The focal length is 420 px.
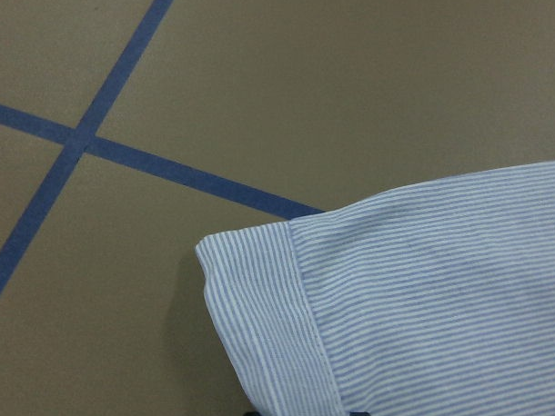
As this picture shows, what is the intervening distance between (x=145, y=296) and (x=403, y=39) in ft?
0.703

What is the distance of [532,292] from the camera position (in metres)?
0.200

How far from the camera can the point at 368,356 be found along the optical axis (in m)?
0.179

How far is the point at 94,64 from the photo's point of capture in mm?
232

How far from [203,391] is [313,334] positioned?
0.052 m

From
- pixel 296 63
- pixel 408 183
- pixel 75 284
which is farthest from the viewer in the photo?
pixel 296 63

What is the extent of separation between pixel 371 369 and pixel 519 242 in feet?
0.329

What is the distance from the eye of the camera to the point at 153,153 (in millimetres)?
216

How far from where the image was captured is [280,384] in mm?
164

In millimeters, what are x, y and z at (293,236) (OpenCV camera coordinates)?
(7, 13, 194)

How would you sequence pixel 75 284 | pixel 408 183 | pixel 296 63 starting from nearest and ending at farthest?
pixel 75 284 → pixel 408 183 → pixel 296 63

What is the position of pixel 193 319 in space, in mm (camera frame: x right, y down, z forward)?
(-37, 49, 186)

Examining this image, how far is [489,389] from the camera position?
17.9 cm

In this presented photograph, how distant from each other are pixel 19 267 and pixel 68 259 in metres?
0.021

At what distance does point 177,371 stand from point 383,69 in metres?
0.200

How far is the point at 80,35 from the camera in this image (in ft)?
0.784

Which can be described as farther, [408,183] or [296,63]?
[296,63]

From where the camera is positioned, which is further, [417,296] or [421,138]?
[421,138]

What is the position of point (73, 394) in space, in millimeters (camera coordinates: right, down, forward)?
(-83, 76, 171)

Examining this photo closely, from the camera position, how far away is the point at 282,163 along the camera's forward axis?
0.222m

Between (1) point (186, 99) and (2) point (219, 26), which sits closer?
(1) point (186, 99)

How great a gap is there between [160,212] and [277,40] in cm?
12.7

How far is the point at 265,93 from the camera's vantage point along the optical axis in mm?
238
